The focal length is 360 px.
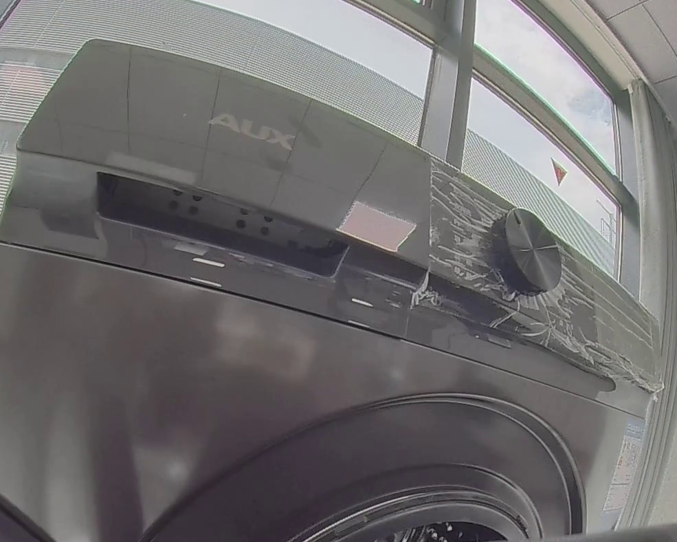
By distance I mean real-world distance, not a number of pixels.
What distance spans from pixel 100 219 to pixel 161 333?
0.195 feet

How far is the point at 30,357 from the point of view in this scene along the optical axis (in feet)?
0.401

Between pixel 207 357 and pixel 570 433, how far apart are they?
11.33 inches

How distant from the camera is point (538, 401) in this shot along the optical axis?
0.762 feet

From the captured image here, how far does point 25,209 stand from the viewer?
131 mm

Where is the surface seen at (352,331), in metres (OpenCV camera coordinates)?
(0.007, 0.030, 0.181)

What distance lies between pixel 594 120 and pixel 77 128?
2.529m

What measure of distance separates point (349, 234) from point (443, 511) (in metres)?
0.184

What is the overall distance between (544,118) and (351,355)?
1.837 meters

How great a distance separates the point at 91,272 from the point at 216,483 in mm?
117

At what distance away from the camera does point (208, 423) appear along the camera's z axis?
0.486 feet

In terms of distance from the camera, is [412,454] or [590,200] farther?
[590,200]

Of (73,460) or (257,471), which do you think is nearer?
(73,460)

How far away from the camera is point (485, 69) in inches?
55.45

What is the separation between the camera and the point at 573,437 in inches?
9.84

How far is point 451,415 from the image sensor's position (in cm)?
21.1

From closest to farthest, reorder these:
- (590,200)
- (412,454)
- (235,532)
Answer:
(235,532)
(412,454)
(590,200)

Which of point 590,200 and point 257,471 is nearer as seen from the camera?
point 257,471

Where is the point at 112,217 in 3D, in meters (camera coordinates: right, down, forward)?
(-0.100, -0.029, 0.146)

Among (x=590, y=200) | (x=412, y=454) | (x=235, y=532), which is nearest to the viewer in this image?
(x=235, y=532)

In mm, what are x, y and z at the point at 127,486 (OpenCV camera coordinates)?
(-100, 95, 128)

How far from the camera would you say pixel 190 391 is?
147mm

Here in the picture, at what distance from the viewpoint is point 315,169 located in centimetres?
18.3
